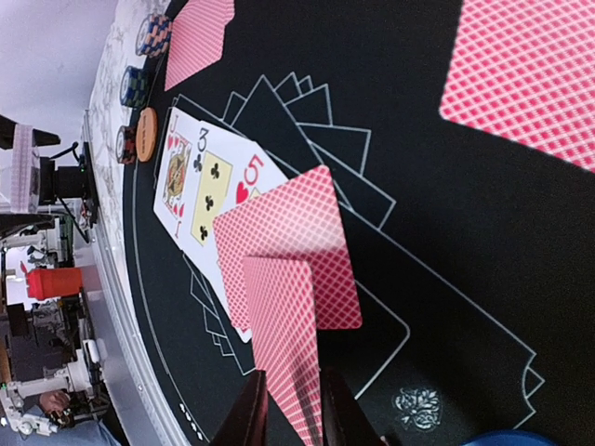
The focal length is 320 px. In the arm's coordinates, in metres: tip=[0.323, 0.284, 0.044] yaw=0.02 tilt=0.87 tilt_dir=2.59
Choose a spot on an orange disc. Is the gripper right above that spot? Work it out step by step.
Orange disc: pixel (147, 123)
Going straight down, the gripper lands at: (299, 380)
Offset right in the picture ≈ -0.204 m
Offset up in the picture ≈ 0.136 m
Picture right, in the arm's axes = (cos(yaw), sin(yaw)) = (cos(0.02), sin(0.02)) = (1.000, 0.020)
Picture up, in the arm's axes = (-sin(yaw), cos(yaw)) = (-0.020, 1.000)
Move = offset right × picture right + offset up × picture up = -0.204 × (1.000, 0.020) + 0.136 × (-0.020, 1.000) = (-0.207, 0.132) m
New position = tip + move = (0.323, 0.284) + (-0.207, 0.132) = (0.116, 0.416) m
Length of the move = √((-0.207)² + 0.132²) = 0.246 m
Lined up (within 0.02 m)? 0.246 ≥ 0.02, so no
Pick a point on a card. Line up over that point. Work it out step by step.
Card: pixel (294, 223)
Going straight down, the gripper lands at: (299, 380)
Offset right in the picture ≈ -0.029 m
Offset up in the picture ≈ 0.050 m
Picture right, in the arm's axes = (cos(yaw), sin(yaw)) = (cos(0.02), sin(0.02)) = (1.000, 0.020)
Picture up, in the arm's axes = (-sin(yaw), cos(yaw)) = (-0.020, 1.000)
Move = offset right × picture right + offset up × picture up = -0.029 × (1.000, 0.020) + 0.050 × (-0.020, 1.000) = (-0.030, 0.049) m
New position = tip + move = (0.323, 0.284) + (-0.030, 0.049) = (0.293, 0.333) m
Length of the move = √((-0.030)² + 0.049²) = 0.057 m
Lined up before moving (within 0.02 m)? 0.057 ≥ 0.02, so no
